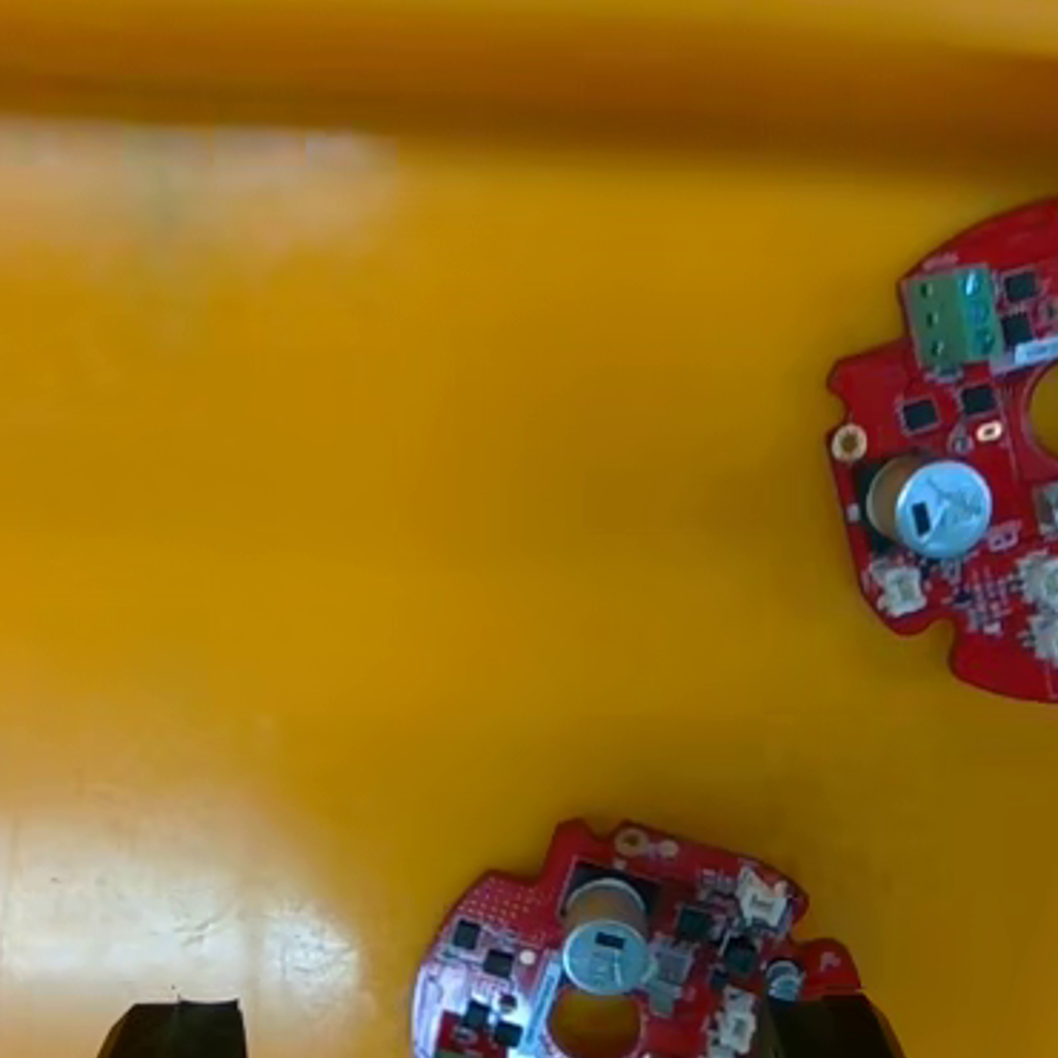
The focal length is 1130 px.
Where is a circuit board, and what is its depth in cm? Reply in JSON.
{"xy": [942, 478], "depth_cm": 18.2}
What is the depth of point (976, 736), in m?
0.223
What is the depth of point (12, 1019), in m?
0.227
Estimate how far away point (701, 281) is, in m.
0.195
